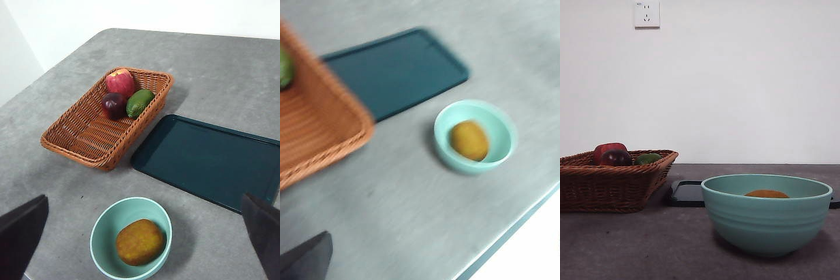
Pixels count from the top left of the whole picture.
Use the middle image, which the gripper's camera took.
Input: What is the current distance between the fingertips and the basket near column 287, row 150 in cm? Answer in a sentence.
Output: The basket near column 287, row 150 lies roughly 36.2cm from the fingertips.
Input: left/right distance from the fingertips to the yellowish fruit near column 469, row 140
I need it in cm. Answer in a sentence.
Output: The arm's lateral step to align the jaws with the yellowish fruit near column 469, row 140 is 3.1cm right.
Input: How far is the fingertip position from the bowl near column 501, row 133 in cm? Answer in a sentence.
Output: From the end effector fingertips to the bowl near column 501, row 133 it is 38.3cm.
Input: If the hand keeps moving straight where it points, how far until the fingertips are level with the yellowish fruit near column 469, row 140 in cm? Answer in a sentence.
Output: Projected onto the approach axis, the distance from the fingertips to the yellowish fruit near column 469, row 140 comes to 33.2cm.
